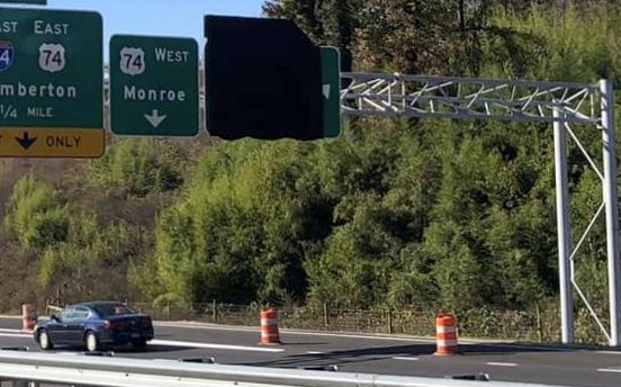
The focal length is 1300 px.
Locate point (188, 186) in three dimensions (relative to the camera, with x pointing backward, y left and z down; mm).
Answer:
(-55634, 5244, -316)

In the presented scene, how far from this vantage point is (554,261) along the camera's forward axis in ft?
126

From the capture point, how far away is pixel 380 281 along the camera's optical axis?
42.1 meters

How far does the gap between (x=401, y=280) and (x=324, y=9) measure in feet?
34.0

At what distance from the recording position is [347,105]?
30.6 meters

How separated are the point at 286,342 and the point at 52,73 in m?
11.8

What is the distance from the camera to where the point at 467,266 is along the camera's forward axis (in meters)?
39.0

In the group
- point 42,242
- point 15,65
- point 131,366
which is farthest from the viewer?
point 42,242

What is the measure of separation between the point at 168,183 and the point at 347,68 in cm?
1707

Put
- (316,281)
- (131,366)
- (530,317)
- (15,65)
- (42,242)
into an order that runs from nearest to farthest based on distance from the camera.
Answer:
1. (131,366)
2. (15,65)
3. (530,317)
4. (316,281)
5. (42,242)

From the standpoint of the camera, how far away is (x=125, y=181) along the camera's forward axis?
60613mm

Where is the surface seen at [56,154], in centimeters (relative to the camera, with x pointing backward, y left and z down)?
(-2477, 488, -74)

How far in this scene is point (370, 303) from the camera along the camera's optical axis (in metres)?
42.2

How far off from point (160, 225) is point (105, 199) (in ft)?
32.0

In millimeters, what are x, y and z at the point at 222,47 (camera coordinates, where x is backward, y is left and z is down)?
(-22233, 1520, -2508)

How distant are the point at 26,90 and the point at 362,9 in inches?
831

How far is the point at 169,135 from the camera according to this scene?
25913 millimetres

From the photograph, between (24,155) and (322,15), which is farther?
(322,15)

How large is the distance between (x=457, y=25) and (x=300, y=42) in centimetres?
2304

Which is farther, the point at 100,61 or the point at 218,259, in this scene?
the point at 218,259

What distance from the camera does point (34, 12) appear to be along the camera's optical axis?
25.0 meters

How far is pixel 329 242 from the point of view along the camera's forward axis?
4400cm

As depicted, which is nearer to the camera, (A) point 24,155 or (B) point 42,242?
(A) point 24,155
